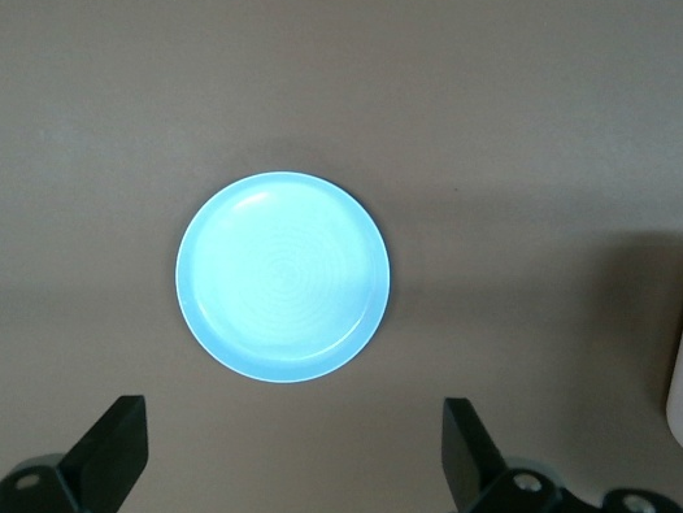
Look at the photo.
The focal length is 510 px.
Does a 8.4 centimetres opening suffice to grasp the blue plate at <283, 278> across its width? no
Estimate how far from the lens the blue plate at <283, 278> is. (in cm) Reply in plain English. I'd estimate 44.9 centimetres.
